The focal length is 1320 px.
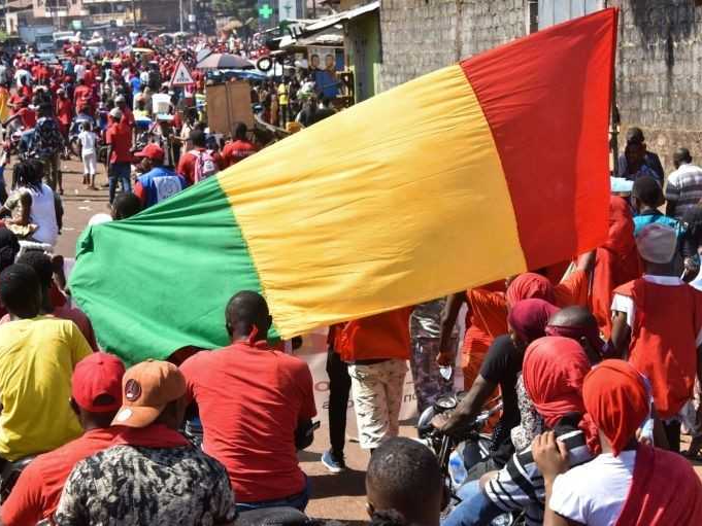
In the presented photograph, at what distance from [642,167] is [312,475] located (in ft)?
14.2

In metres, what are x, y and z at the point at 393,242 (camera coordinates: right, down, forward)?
(0.20, -0.10, 6.15)

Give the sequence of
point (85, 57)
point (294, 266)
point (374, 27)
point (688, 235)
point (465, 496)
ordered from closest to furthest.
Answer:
point (465, 496) → point (294, 266) → point (688, 235) → point (374, 27) → point (85, 57)

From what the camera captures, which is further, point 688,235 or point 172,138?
point 172,138

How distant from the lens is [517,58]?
21.3 ft

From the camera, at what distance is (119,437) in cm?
405

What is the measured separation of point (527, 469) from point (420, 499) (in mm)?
1211

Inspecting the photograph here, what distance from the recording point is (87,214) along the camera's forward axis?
19.6 meters

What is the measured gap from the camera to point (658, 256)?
668 cm

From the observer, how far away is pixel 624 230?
7482 mm

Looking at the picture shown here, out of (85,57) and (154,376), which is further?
(85,57)

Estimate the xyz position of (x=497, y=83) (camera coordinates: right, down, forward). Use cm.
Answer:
(72, -88, 649)

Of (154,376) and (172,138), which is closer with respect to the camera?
(154,376)

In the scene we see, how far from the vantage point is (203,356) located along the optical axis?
521cm

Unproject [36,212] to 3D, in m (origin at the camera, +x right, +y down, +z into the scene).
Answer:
(-2.51, -0.40, 10.50)

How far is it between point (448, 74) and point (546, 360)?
2.12 metres

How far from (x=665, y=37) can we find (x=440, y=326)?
438 inches

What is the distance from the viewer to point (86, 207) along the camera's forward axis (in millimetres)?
20467

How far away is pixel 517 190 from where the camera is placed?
6.34m

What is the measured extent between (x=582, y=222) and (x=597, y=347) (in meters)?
1.02

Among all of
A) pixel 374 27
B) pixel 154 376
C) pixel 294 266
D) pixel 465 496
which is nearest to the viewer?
pixel 154 376

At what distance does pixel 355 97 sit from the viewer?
3303cm

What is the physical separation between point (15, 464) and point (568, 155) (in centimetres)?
296
